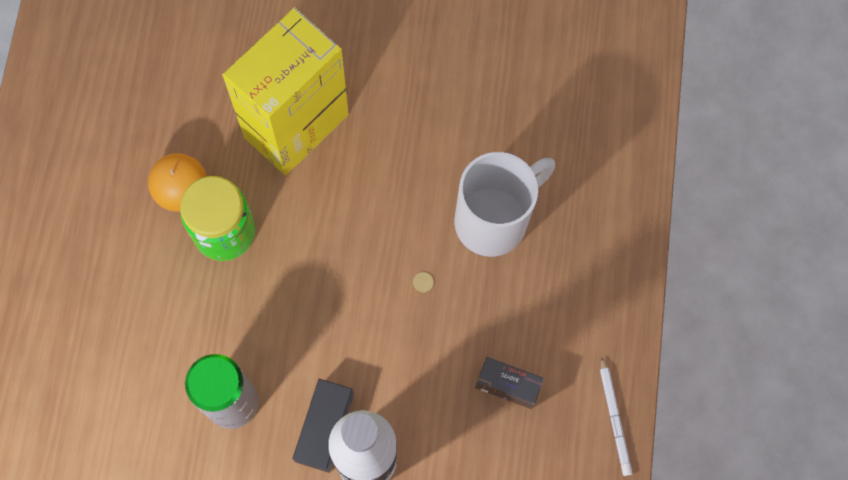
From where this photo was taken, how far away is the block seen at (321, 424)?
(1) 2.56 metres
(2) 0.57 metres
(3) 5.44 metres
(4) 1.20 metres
(4)
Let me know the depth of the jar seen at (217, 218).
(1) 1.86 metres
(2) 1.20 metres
(2)
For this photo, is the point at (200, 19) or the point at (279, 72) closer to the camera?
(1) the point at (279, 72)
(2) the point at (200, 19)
(1)
